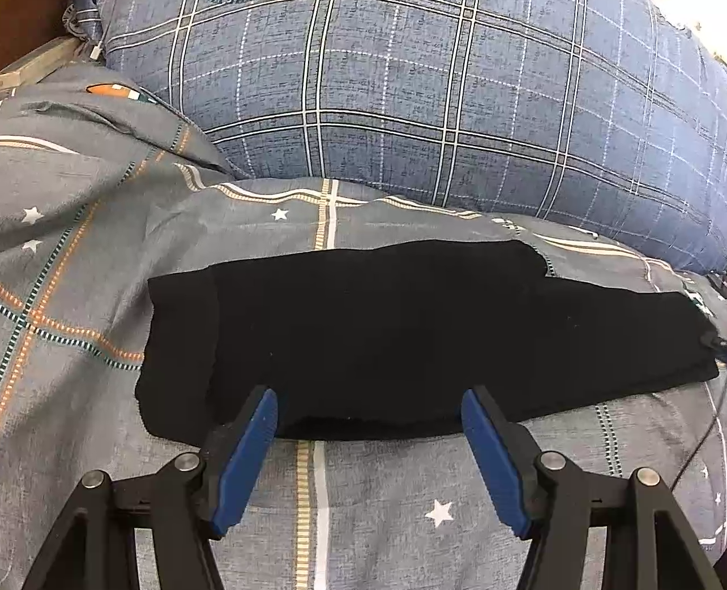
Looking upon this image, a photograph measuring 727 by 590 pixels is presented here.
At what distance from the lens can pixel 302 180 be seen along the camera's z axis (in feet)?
1.23

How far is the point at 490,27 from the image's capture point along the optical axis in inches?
11.45

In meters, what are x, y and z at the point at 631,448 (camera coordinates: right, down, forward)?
(0.220, 0.126, 0.203)

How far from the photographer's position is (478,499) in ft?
0.57

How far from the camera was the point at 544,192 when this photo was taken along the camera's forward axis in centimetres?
40.9

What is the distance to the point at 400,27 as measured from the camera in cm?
29.2

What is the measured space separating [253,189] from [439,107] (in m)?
0.22

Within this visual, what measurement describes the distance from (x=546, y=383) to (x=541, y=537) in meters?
0.19

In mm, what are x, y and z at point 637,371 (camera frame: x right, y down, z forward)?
(236, 66, 227)

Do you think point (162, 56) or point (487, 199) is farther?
point (487, 199)

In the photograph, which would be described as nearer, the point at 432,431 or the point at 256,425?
the point at 256,425

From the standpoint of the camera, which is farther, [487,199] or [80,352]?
[487,199]

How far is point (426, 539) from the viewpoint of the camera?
6.22 inches

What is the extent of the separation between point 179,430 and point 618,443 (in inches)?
12.54

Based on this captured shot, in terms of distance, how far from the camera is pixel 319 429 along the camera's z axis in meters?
0.19

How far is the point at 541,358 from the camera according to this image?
0.23 meters

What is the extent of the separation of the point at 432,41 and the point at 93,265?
15.16 inches

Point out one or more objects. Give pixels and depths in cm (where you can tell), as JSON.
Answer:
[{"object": "grey sheet", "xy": [61, 270]}, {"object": "black pants", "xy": [401, 344]}, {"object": "big blue plaid pillow", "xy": [429, 78], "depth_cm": 32.3}]
